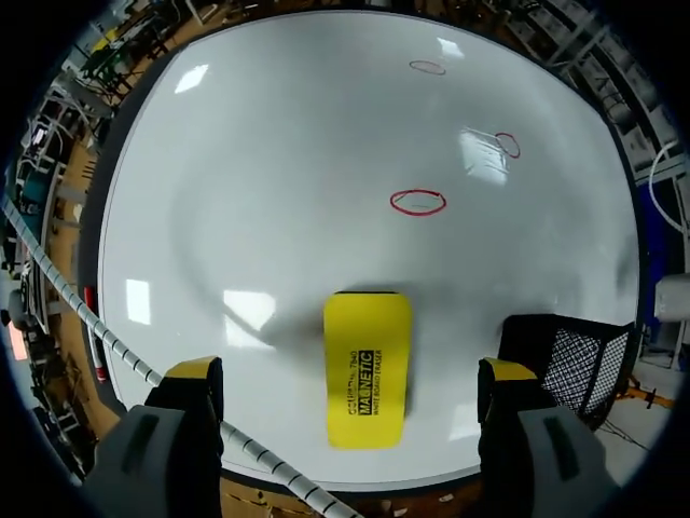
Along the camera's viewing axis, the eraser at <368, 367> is 0.12 meters out.
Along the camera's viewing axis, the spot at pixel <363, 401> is 0.12 meters out.
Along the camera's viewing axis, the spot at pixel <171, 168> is 0.15 meters out.
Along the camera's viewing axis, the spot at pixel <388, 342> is 0.12 meters out.
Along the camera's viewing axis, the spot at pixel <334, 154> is 0.15 meters out.
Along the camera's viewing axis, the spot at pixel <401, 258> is 0.15 meters out.
